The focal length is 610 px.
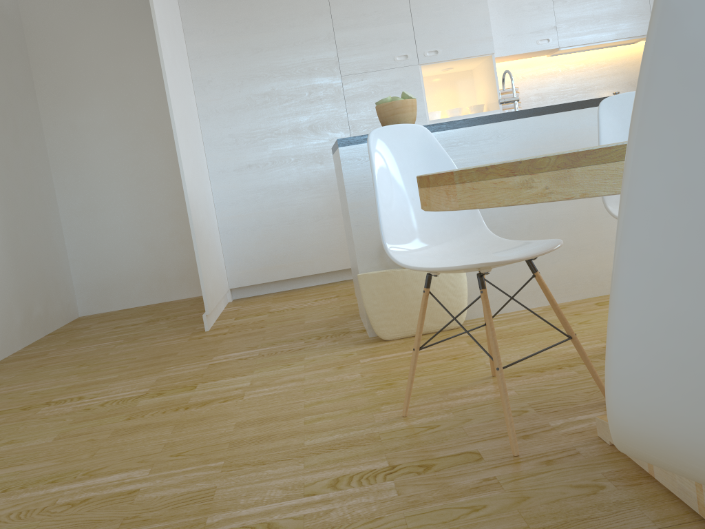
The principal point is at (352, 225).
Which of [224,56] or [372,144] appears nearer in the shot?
[372,144]

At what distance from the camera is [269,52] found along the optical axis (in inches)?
179

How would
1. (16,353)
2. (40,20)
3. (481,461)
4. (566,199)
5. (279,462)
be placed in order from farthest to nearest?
1. (40,20)
2. (16,353)
3. (279,462)
4. (481,461)
5. (566,199)

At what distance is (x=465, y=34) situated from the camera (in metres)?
4.66

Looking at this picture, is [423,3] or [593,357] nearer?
[593,357]

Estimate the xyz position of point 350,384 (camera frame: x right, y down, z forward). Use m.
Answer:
(-0.01, 0.59, 2.26)

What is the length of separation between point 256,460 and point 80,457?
656 mm

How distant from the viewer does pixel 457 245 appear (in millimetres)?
1958

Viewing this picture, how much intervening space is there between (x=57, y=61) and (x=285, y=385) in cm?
394

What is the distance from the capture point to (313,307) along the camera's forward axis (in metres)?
3.87

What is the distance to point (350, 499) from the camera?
4.72ft

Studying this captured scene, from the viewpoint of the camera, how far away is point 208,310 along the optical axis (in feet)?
12.1

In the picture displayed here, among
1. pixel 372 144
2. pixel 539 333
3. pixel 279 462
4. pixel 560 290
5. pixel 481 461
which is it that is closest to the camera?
pixel 481 461

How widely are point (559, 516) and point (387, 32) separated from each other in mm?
3954

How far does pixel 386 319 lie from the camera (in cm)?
276

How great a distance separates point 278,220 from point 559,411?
316 centimetres

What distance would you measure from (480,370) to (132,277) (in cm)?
377

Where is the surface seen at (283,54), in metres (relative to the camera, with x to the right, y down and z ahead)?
(-0.52, -1.28, 4.56)

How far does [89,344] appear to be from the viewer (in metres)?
3.85

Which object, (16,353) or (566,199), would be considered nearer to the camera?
(566,199)

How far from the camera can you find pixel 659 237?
1.24 ft

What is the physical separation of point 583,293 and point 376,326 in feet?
3.42

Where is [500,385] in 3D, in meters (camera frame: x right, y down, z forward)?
(0.38, 0.41, 1.56)
